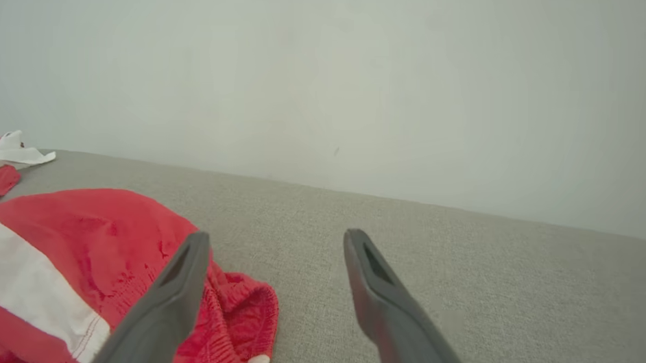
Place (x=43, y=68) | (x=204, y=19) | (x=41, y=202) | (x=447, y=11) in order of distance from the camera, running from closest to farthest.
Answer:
(x=41, y=202), (x=447, y=11), (x=204, y=19), (x=43, y=68)

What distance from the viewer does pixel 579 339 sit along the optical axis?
0.231m

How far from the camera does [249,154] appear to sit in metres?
0.625

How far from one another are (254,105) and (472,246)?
418 mm

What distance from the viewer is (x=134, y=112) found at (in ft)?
2.135

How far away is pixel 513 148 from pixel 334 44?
0.996 ft

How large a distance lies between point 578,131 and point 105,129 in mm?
826

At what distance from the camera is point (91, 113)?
0.675 metres

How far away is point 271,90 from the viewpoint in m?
0.574

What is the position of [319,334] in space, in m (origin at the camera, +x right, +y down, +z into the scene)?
(-0.002, 0.103, 0.215)

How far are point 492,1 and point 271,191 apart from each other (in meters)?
0.367

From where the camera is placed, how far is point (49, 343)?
6.16 inches

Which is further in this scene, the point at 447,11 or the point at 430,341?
the point at 447,11

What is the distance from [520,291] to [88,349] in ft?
1.006

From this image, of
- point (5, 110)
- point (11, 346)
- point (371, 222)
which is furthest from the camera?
point (5, 110)

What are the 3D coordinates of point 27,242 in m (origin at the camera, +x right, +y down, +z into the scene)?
(-0.195, 0.039, 0.196)

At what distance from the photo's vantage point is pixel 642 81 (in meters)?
0.462

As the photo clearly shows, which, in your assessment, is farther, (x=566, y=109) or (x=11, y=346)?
(x=566, y=109)

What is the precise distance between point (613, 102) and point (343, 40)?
365mm

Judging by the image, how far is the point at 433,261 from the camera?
30.1cm

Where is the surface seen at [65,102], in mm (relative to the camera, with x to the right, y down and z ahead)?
(-548, -172, 683)

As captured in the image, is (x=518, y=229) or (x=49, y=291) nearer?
(x=49, y=291)

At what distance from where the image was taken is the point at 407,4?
0.493m
